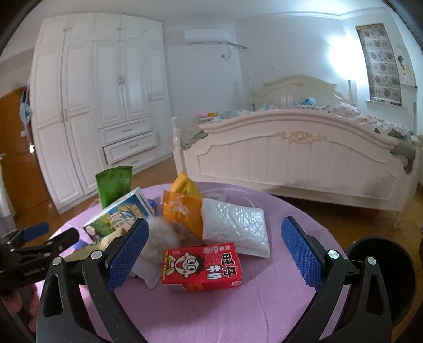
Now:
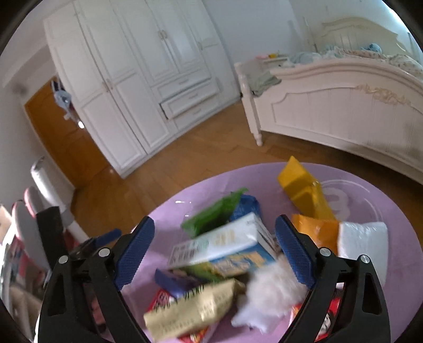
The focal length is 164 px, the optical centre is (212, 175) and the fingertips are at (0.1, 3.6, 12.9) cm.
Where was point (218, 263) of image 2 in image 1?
[113, 215]
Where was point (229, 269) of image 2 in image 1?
[121, 223]
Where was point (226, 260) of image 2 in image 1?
[118, 212]
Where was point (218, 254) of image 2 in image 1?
[113, 206]
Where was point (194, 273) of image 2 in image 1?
[99, 230]
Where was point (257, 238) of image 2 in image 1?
[135, 193]
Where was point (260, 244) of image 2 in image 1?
[137, 198]
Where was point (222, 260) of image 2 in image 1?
[116, 211]
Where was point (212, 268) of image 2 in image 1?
[110, 220]
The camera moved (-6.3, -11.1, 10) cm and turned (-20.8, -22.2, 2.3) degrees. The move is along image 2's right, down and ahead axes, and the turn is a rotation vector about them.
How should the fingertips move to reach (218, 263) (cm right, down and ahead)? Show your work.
In image 1: (113, 215)
Lens distortion: large, but it has little effect on this depth
Corrected for the turn = (113, 215) rotated by (20.8, 22.2, -2.3) degrees = (188, 155)
Parallax in y = 155 - 263 = -108 px
Pixels from centre = 155 - 175 = -20 px
Depth = (focal length × move down - pixels from centre × move ahead) / parallax = (164 × (-11.1) - (-20) × 10) / (-108) = (-1820.4 - (-200)) / (-108) = -1620.4 / (-108) = 15.0 cm
Right of the camera ≈ 0.6 cm
Down from the camera ≈ 9.0 cm
From the fingertips = (right, down, depth) - fingertips = (0.6, 9.0, 15.0) - (0.1, 3.6, 12.9) = (0.5, 5.4, 2.1) cm
Would the fingertips close on that exact spot? no
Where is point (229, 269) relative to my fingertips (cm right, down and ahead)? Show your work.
In image 1: (121, 223)
Lens distortion: large, but it has little effect on this depth
Corrected for the turn = (121, 223) rotated by (20.8, 22.2, -2.3) degrees = (195, 161)
Parallax in y = 161 - 269 = -108 px
Pixels from centre = 161 - 175 = -14 px
Depth = (focal length × move down - pixels from centre × move ahead) / parallax = (164 × (-11.1) - (-14) × 10) / (-108) = (-1820.4 - (-140)) / (-108) = -1680.4 / (-108) = 15.6 cm
Right of the camera ≈ 1.9 cm
Down from the camera ≈ 10.2 cm
From the fingertips = (right, down, depth) - fingertips = (1.9, 10.2, 15.6) - (0.1, 3.6, 12.9) = (1.8, 6.6, 2.7) cm
Would the fingertips close on that exact spot? no
